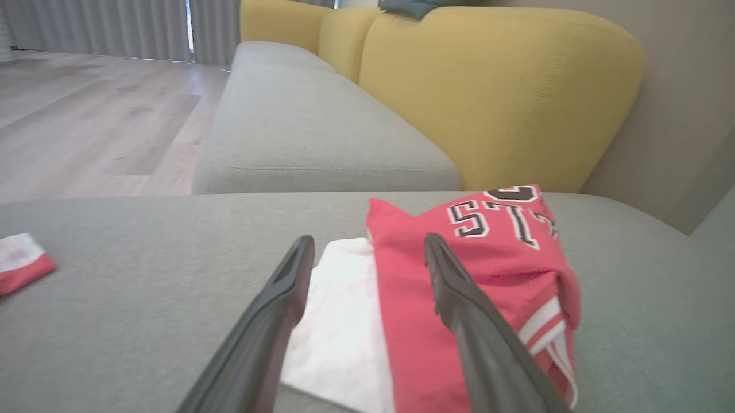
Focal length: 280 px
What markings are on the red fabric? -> It has black lettering outlined in white, along with white stripes.
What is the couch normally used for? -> Sitting or lounging
Say which is more distant from the camera: the garment at x=488, y=252 or point x=665, y=240. Answer in a sentence. -> Between the garment at x=488, y=252 and point x=665, y=240, the more distant from the lens is point x=665, y=240.
Point x=126, y=229 nearer to the lens than point x=516, y=203? Answer yes or no. -> no
Based on this photo, what's the distance between the garment at x=488, y=252 and point x=546, y=41? Answer in a sentence. -> Measured in 3D, the distance from the garment at x=488, y=252 to point x=546, y=41 is 22.0 inches.
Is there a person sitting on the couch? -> No, nobody is.
